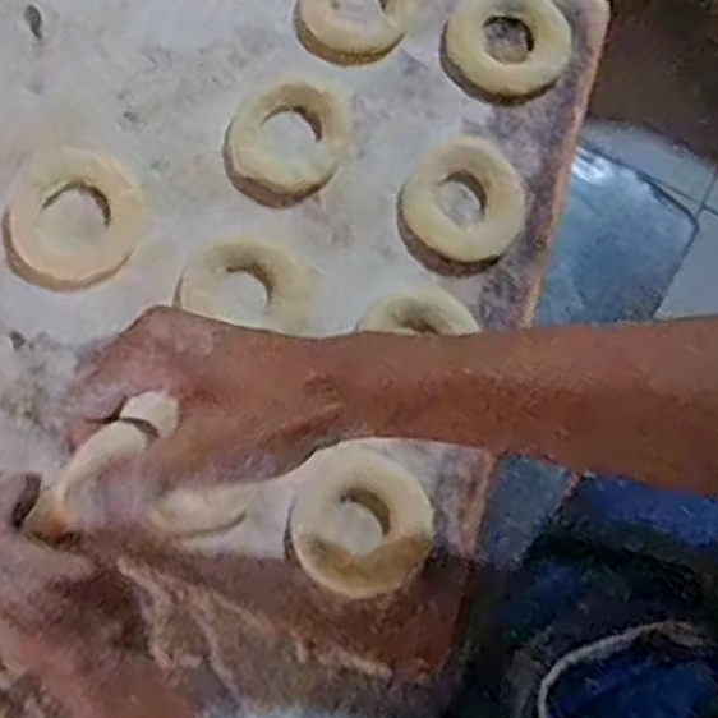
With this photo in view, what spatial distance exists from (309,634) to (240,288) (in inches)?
7.29

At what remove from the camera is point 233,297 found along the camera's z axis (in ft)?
1.748

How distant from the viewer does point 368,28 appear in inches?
22.39

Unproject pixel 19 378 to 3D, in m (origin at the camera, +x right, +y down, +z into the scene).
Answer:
(-0.191, 0.012, 0.511)

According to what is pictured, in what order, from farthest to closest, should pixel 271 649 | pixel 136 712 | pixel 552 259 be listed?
1. pixel 552 259
2. pixel 271 649
3. pixel 136 712

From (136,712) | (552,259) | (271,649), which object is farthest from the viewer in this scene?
(552,259)

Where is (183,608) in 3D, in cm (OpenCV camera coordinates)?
(-9.5, 12.8, 51.3)

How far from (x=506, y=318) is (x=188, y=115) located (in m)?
0.224

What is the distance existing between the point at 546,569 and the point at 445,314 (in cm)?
13.9

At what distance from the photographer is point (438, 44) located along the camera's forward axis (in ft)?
1.889

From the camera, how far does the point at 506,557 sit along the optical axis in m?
0.533

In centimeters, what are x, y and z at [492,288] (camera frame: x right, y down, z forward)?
(7.5, -4.4, 55.8)

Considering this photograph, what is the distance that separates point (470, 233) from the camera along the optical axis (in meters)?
0.562

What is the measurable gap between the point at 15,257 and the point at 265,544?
212 mm

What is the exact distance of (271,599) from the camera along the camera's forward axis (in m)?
0.521

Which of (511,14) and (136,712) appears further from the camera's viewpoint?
(511,14)

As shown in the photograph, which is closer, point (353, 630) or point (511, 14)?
point (353, 630)

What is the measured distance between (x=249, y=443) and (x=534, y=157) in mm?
311

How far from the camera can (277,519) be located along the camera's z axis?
521mm

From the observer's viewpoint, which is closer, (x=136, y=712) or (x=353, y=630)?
(x=136, y=712)

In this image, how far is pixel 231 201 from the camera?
54.1cm

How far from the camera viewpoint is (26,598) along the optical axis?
37.8 cm

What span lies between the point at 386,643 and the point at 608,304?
0.749 ft
